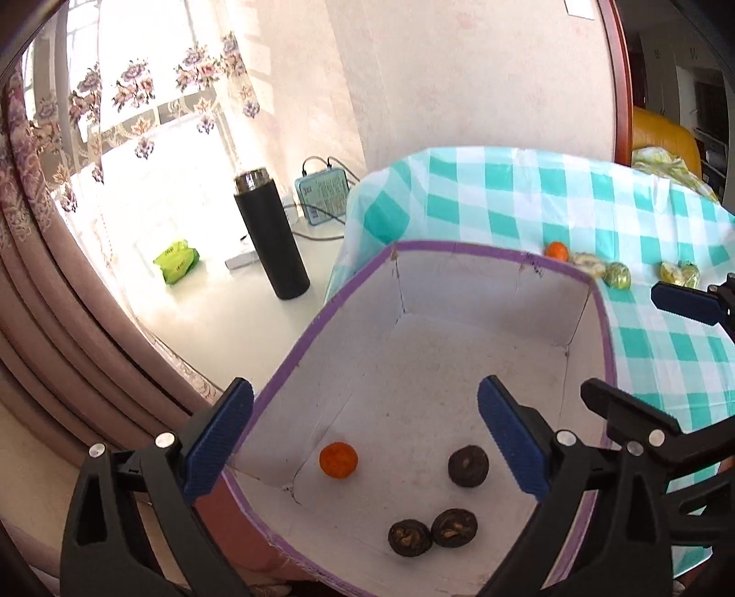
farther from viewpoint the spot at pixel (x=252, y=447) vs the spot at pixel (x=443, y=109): spot at pixel (x=443, y=109)
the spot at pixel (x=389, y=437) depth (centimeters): 27.7
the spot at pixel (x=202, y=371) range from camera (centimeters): 38.1
